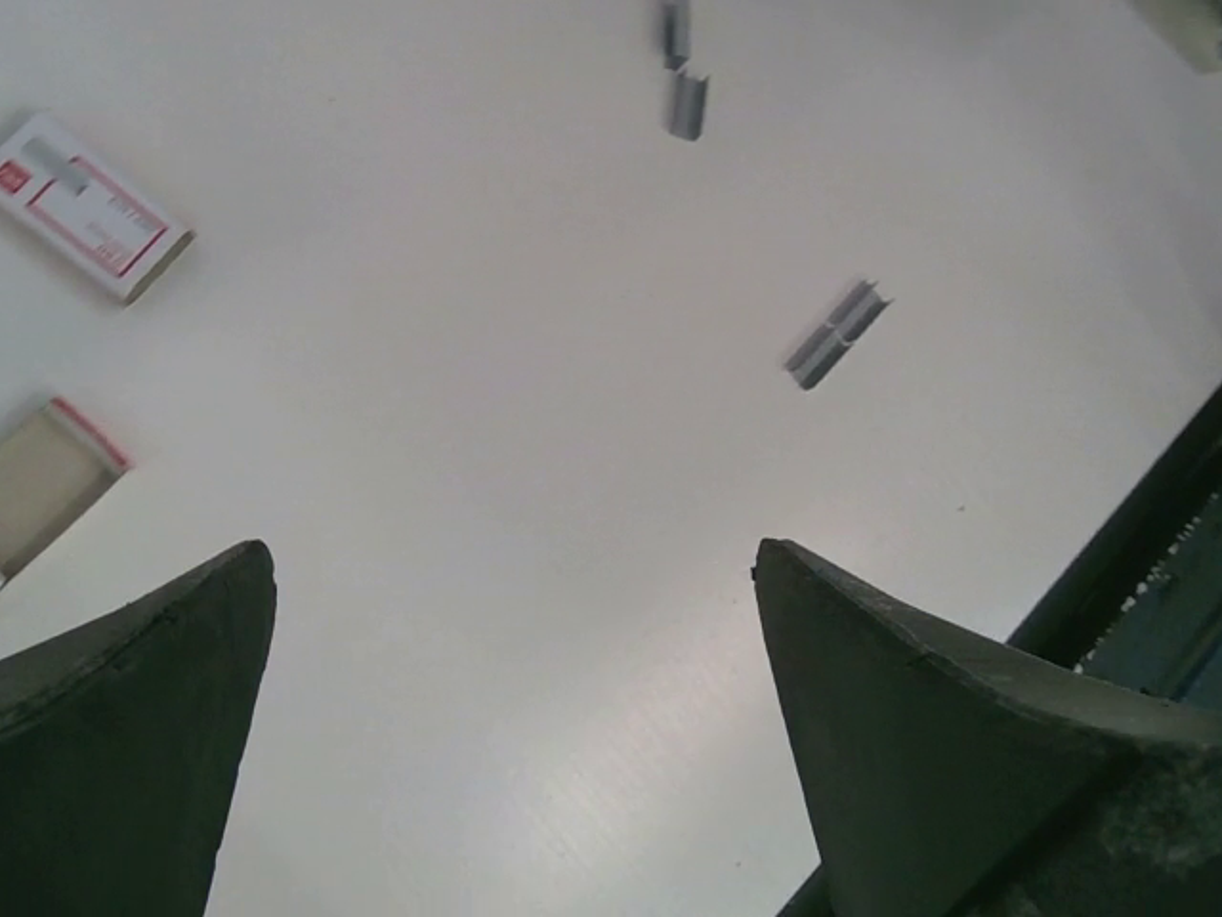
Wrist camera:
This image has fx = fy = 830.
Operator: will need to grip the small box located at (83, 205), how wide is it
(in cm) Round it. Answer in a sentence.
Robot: The width across the small box located at (83, 205) works out to 4 cm.
